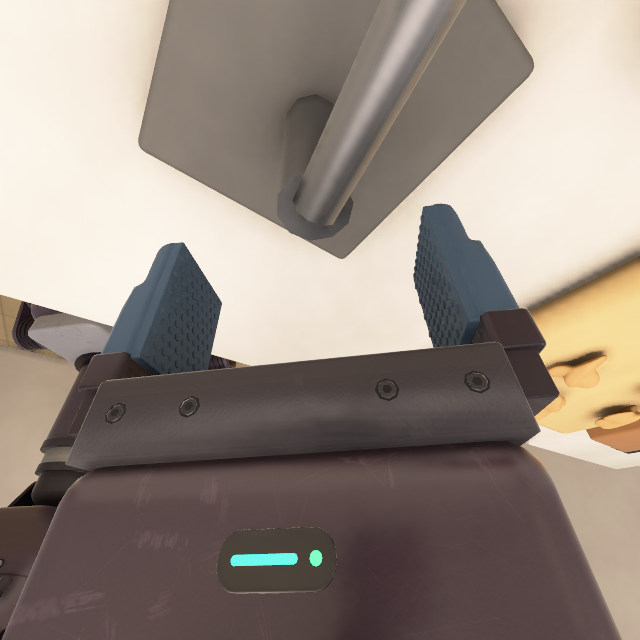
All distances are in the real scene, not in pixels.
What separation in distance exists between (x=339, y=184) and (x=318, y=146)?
1.6 centimetres

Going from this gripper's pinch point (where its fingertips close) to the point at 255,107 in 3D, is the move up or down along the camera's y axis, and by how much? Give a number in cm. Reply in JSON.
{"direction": "up", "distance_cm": 10.5}

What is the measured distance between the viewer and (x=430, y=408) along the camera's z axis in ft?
0.194

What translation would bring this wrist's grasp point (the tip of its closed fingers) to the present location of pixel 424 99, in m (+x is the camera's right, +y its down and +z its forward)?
(0.069, -0.109, 0.055)

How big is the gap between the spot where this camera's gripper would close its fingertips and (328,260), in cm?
20.8

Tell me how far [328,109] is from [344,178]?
0.283 ft

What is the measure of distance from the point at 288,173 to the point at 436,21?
7.1cm

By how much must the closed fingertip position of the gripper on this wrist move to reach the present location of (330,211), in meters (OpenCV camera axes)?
(0.010, -0.022, 0.001)

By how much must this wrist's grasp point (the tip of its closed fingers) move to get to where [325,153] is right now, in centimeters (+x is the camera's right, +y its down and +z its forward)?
(0.7, -3.8, -1.4)

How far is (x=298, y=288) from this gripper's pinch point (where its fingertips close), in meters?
0.239

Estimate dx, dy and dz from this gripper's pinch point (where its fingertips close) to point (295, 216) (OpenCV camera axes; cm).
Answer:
(-0.6, -2.4, 1.5)

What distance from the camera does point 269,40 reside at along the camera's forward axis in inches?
6.34

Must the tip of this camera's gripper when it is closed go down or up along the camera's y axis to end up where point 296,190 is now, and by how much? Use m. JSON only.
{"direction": "up", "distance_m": 0.032}

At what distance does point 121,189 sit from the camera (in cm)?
26.2

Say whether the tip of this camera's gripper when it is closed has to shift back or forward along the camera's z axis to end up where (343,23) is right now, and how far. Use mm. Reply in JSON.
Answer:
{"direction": "forward", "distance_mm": 28}

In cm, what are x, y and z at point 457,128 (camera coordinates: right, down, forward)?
(8.9, -12.4, 19.8)

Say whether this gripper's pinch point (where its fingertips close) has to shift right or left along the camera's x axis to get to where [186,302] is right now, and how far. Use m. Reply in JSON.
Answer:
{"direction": "left", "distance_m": 0.045}

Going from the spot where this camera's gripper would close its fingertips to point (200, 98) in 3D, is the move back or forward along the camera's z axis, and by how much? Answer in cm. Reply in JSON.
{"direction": "forward", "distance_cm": 5.2}

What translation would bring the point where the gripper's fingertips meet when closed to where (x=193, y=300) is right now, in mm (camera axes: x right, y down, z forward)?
(-45, 17, -8)

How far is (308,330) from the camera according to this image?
0.438 metres
